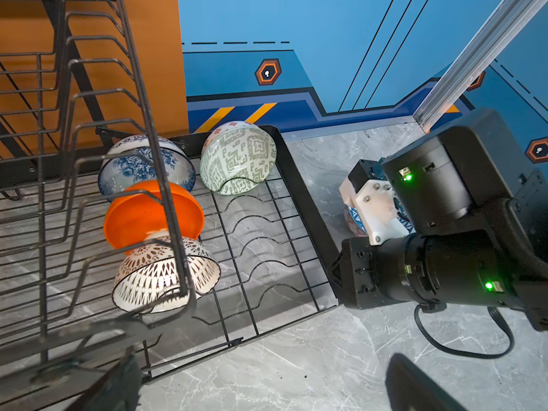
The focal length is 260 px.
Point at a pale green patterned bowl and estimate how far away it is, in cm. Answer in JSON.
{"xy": [240, 149], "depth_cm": 35.4}
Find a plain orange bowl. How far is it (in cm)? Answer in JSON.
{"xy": [136, 215], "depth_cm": 29.0}
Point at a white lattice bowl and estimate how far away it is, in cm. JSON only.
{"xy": [146, 279], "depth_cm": 24.9}
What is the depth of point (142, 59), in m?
0.339
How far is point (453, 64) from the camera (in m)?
0.555
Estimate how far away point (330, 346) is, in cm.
35.4
